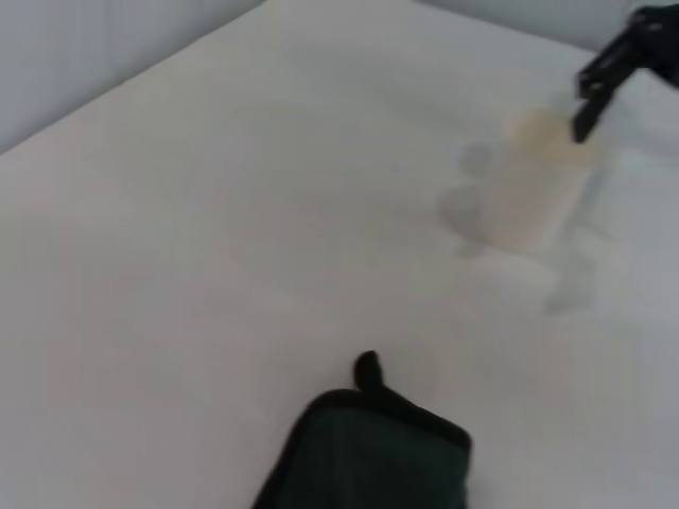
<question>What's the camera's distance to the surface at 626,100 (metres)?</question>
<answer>0.654</answer>
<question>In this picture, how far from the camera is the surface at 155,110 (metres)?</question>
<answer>0.527</answer>
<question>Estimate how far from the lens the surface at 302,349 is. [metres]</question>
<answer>0.365</answer>
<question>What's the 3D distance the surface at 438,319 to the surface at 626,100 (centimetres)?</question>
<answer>39.8</answer>
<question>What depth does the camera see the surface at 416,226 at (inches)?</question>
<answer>18.2</answer>
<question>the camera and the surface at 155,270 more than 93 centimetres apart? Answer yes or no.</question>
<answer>No</answer>
